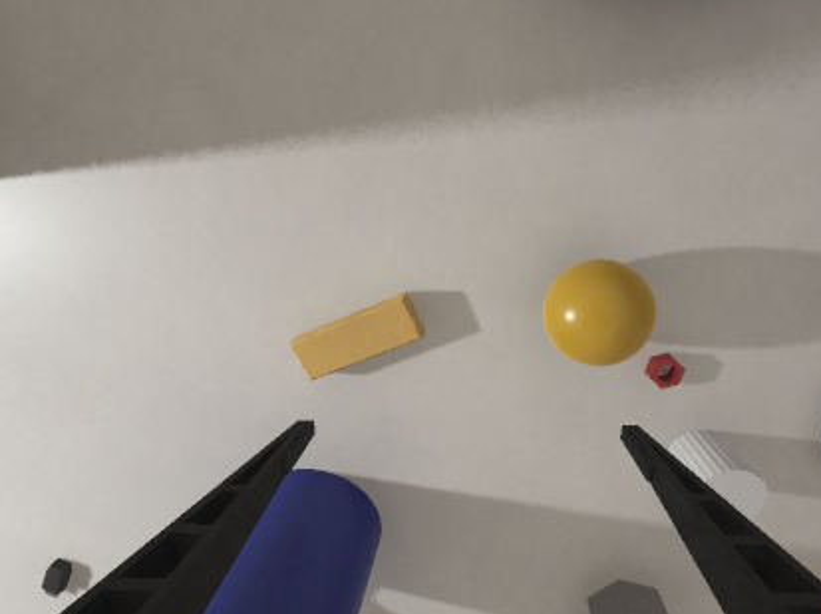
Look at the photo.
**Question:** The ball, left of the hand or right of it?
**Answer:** Right.

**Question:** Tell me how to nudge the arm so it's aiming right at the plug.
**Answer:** Left by 23.3 centimeters; down by 14.6 centimeters.

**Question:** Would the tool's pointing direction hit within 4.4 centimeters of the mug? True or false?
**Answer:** False.

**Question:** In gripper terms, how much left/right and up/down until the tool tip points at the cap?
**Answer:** Right by 10.3 centimeters; down by 4.5 centimeters.

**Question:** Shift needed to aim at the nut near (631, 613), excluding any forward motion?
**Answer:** Right by 8.3 centimeters; down by 14.0 centimeters.

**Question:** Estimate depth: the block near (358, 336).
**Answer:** 17.1 centimeters.

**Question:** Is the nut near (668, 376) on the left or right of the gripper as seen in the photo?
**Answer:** Right.

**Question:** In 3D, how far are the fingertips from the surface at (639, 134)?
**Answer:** 12.3 centimeters.

